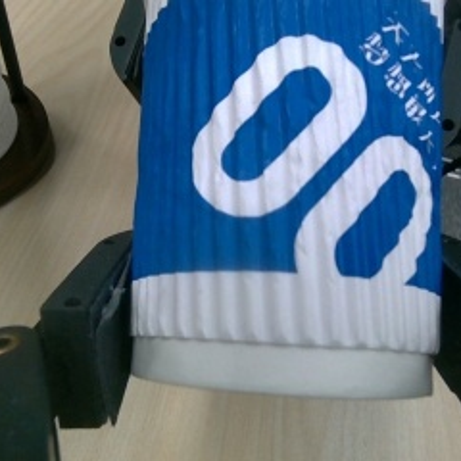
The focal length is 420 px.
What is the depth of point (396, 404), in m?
0.180
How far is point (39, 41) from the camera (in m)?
0.281
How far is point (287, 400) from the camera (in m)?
0.171
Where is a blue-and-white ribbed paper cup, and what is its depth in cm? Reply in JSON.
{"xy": [285, 266], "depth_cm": 6.1}
